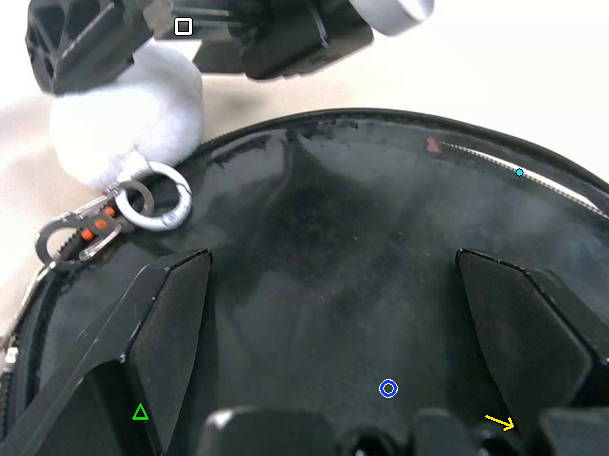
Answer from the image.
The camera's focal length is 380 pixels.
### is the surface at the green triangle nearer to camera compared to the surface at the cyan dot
Yep.

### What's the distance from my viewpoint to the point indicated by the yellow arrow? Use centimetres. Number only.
8

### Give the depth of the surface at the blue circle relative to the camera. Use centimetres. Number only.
9

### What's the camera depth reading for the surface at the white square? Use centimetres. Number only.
9

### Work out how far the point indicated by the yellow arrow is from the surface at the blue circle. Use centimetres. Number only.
3

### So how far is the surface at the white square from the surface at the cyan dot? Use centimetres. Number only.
11

